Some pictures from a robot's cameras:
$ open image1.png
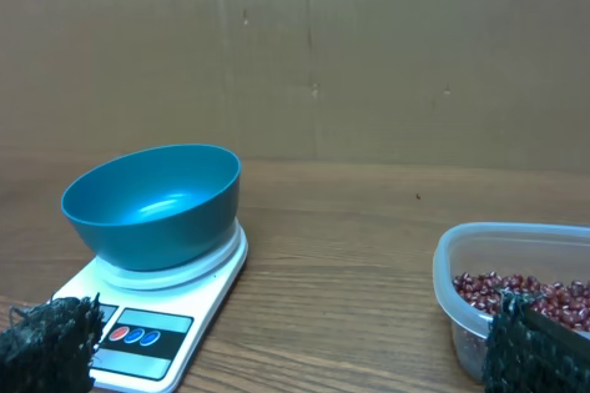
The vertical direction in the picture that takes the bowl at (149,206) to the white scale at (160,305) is down.
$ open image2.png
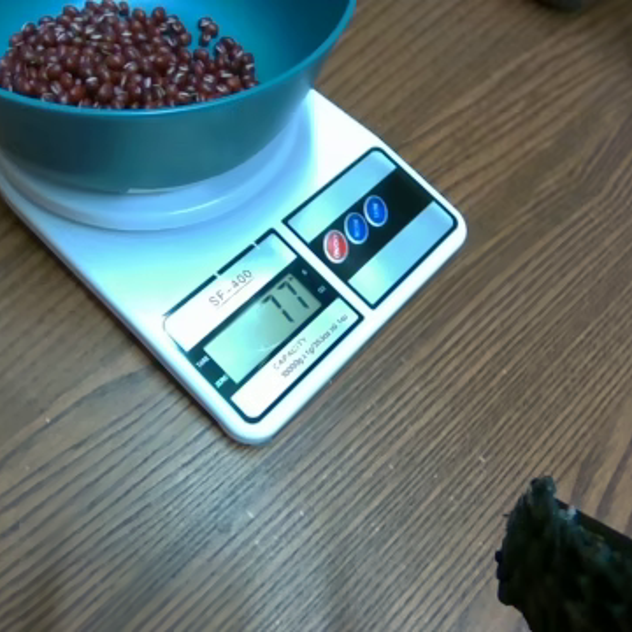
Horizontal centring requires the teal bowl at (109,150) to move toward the right.
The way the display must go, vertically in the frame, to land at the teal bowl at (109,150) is up.
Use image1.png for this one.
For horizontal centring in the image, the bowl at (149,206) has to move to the right.
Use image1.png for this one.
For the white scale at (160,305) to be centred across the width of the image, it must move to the right.
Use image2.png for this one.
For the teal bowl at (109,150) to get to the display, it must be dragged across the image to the right.
